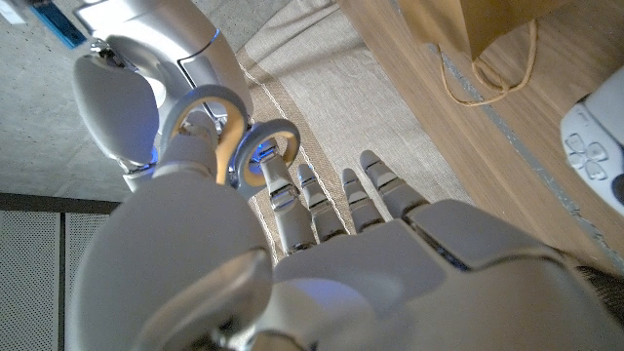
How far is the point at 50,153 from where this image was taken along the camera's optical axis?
2.923 feet

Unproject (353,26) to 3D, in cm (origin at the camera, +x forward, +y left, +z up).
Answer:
(68.2, -14.5, 44.5)

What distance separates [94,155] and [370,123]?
120.2 centimetres

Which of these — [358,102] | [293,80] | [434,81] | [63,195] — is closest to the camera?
[434,81]

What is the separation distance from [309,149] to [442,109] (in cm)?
36.0

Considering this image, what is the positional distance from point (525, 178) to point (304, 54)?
683 mm

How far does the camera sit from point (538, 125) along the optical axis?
20.7cm

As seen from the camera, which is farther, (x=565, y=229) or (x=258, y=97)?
(x=258, y=97)

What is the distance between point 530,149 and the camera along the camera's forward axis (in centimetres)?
23.4

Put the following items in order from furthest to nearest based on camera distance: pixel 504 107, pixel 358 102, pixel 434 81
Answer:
pixel 358 102 > pixel 434 81 > pixel 504 107

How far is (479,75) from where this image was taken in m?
0.239

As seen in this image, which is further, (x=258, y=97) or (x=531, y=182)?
(x=258, y=97)

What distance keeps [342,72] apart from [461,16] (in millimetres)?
565

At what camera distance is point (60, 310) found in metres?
0.924

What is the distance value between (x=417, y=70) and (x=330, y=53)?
38.5cm

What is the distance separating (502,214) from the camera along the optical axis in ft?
1.228

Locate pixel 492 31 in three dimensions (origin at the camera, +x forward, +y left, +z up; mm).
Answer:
(139, -119, 88)

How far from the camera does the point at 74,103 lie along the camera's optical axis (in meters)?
0.777

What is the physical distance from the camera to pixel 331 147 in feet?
2.076

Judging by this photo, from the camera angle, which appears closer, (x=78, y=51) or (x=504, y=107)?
(x=504, y=107)

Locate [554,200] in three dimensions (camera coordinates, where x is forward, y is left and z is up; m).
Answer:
(0.239, -0.272, -0.020)

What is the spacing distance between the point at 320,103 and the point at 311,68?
128mm

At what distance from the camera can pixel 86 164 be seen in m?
1.005
